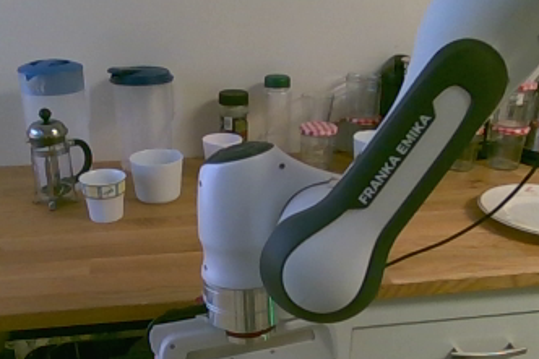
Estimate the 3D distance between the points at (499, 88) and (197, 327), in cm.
35.8
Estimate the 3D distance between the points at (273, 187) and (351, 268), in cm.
13.1
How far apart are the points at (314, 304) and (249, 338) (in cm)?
15.4
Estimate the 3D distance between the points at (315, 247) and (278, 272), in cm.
3.8
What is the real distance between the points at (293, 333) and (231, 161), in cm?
20.6
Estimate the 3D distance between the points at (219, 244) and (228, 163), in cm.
7.8
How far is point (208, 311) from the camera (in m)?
0.66
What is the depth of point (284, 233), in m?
0.52
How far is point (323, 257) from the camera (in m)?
0.50
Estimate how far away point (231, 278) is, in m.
0.62
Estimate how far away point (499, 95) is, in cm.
46.9
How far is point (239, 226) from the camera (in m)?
0.60
